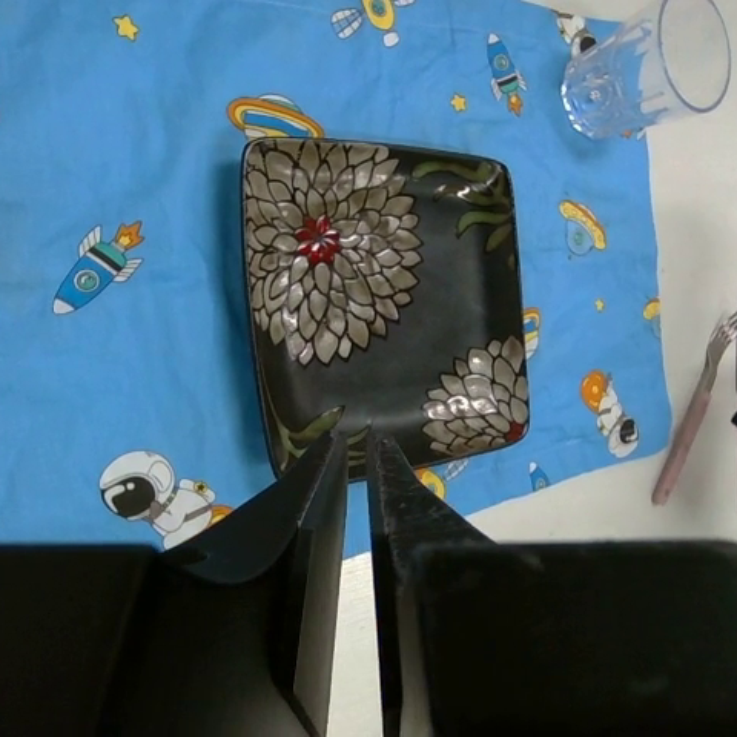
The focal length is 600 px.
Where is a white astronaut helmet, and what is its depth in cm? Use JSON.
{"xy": [138, 479], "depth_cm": 30.7}
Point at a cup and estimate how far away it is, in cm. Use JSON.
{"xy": [660, 69], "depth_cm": 39.1}
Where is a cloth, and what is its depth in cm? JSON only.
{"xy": [71, 392], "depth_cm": 29.1}
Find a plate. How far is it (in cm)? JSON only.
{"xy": [381, 257], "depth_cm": 36.9}
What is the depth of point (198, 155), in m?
0.319
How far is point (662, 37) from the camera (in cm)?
42.4
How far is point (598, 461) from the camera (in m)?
0.487
